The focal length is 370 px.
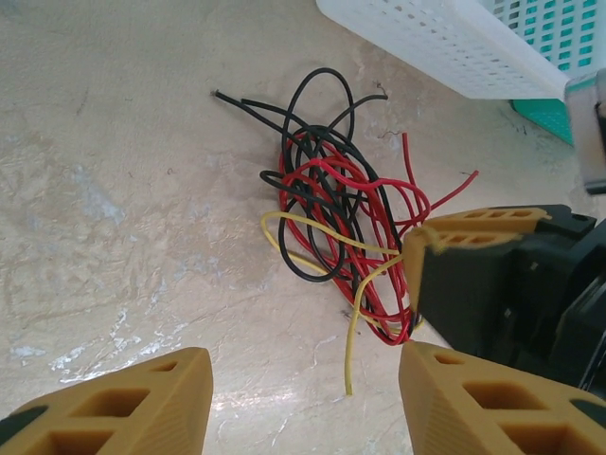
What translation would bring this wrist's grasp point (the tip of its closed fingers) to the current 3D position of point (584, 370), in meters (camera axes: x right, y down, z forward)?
(0.085, 0.009, 0.016)

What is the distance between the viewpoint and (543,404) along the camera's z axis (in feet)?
0.203

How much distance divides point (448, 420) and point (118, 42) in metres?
0.223

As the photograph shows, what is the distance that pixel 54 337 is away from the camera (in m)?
0.179

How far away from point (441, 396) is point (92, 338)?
181 mm

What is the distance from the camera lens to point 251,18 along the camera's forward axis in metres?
0.237

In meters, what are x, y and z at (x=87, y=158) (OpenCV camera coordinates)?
(-0.108, -0.034, 0.187)

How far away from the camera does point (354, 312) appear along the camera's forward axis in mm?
271

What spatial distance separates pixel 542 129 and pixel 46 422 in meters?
0.531

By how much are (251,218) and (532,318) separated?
15.9 centimetres

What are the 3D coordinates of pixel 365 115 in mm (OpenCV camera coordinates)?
(52, -86, 289)

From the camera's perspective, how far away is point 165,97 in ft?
0.683

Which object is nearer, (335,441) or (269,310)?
(269,310)

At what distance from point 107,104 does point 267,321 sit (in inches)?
6.21

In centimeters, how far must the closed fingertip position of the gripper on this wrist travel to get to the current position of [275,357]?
16.2

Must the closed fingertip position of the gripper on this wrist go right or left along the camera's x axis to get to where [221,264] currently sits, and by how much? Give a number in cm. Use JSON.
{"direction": "left", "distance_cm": 4.8}

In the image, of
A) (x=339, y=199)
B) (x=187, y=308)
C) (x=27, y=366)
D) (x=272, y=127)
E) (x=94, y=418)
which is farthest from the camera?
(x=339, y=199)

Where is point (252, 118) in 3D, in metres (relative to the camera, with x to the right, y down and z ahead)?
(-0.030, -0.069, 0.237)

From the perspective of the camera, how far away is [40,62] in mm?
177

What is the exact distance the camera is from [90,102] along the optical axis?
18.8 cm

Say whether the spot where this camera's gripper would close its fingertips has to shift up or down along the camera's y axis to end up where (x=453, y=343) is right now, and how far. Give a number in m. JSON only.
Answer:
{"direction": "down", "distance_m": 0.020}

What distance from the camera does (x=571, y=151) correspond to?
486 mm

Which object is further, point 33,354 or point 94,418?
point 33,354

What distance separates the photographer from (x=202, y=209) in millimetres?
219

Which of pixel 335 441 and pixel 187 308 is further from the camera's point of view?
pixel 335 441

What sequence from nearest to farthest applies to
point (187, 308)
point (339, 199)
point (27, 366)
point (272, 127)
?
point (27, 366) < point (187, 308) < point (272, 127) < point (339, 199)

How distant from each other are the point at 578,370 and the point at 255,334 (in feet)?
0.563
